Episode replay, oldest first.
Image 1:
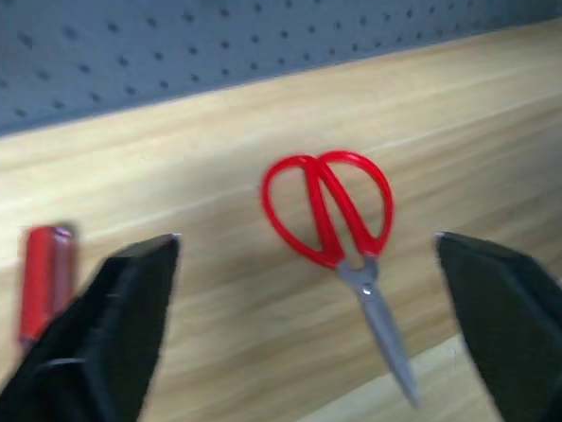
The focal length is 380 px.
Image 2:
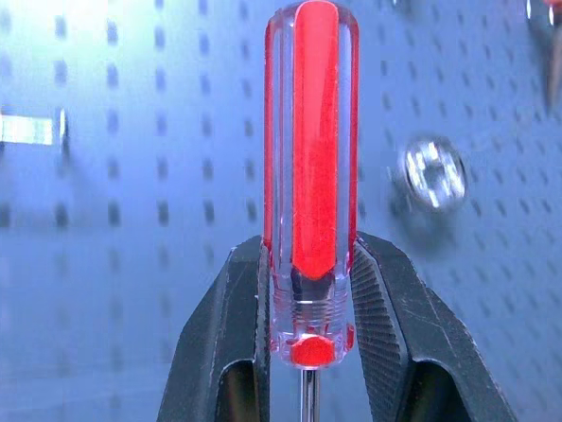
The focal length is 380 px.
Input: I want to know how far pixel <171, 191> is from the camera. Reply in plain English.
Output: The camera is 203 mm from pixel <171, 191>.
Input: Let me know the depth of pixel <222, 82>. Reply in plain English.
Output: 219 mm from the camera.
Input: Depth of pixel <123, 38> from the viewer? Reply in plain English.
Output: 205 mm or so.
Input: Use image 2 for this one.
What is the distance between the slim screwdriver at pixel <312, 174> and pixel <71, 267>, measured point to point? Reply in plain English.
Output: ~152 mm
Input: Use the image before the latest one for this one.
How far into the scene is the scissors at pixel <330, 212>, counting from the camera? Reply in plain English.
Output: Estimated at 251 mm.
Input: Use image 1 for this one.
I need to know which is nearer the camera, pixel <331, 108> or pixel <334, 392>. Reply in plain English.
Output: That would be pixel <334, 392>.
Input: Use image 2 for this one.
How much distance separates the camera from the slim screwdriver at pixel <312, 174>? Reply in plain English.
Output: I'd say 87 mm.
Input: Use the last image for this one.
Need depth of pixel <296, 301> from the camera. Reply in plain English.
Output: Close to 92 mm.
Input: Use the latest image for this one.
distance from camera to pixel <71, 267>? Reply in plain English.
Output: 183 mm, roughly.
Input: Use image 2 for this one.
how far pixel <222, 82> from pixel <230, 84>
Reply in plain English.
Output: About 5 mm.
